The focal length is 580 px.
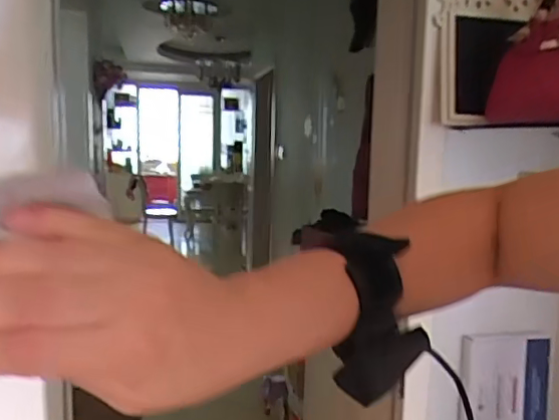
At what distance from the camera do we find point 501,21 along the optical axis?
1.14m

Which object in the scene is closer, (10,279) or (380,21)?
(10,279)

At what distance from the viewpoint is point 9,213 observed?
241 millimetres

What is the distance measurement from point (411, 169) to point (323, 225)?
116.5 cm

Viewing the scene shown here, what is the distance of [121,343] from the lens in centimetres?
24.5

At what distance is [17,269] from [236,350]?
4.55 inches

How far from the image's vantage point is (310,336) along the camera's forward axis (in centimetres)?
33.5

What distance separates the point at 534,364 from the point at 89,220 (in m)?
1.12

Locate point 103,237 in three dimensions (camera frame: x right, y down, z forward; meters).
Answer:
(-0.079, 0.012, 0.260)

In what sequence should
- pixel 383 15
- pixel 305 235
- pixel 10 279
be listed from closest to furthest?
pixel 10 279
pixel 383 15
pixel 305 235

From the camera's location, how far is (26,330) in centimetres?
22.8

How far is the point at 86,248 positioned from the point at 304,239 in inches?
78.87

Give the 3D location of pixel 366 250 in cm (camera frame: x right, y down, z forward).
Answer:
(5.5, 2.6, 36.4)

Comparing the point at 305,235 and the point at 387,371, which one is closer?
the point at 387,371

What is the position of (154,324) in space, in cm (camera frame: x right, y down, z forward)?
(-5.5, 5.0, 25.1)

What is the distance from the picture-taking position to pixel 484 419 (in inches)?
45.21

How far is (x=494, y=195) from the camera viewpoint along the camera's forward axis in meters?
0.43

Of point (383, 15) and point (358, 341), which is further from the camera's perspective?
point (383, 15)

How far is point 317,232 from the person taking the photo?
2235 mm

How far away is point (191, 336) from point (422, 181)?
3.150ft

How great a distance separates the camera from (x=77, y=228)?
0.835 feet

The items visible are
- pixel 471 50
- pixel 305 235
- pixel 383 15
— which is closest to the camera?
pixel 471 50

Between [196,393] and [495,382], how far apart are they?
1.03 meters
